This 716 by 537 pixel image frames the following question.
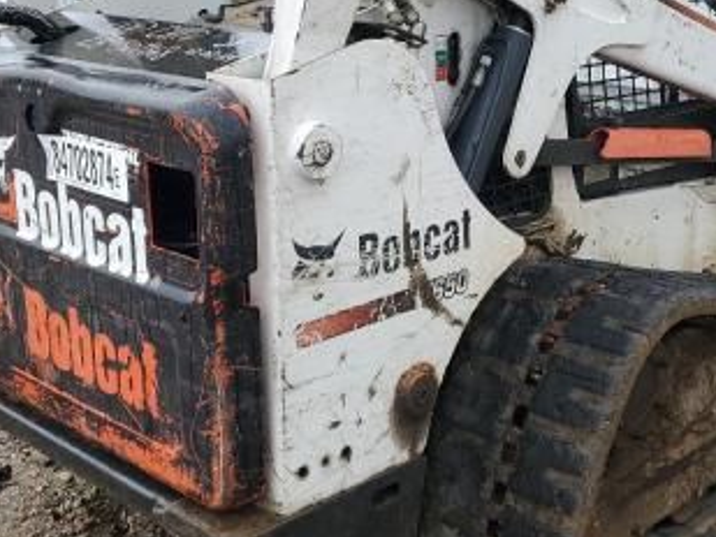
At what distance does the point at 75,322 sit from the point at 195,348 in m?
0.50

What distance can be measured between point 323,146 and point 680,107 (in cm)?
158

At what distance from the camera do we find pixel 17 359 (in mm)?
3172

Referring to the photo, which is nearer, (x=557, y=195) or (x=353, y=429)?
(x=353, y=429)

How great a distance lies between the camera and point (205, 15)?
3.65 meters

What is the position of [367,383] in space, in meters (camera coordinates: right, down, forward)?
(0.02, 0.24, 2.65)

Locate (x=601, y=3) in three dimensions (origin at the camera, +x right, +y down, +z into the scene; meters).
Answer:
(0.59, -0.64, 3.01)

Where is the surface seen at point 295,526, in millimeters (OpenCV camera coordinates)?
(-123, 517, 2585)

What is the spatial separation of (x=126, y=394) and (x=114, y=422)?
0.34 feet

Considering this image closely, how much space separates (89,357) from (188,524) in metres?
0.50

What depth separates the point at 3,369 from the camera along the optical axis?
3.24m

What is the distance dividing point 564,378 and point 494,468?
0.25 meters

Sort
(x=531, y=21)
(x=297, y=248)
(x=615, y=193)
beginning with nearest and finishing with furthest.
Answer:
(x=297, y=248) < (x=531, y=21) < (x=615, y=193)

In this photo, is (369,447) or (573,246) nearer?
(369,447)

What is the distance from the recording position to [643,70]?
10.6 feet

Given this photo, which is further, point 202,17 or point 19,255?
point 202,17

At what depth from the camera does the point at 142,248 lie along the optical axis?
2631mm

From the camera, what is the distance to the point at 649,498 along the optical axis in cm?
310

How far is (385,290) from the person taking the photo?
8.58 feet

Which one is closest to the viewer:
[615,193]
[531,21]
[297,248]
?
[297,248]

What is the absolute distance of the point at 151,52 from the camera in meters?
2.95

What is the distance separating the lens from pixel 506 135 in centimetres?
291

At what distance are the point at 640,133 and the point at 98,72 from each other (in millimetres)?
1402
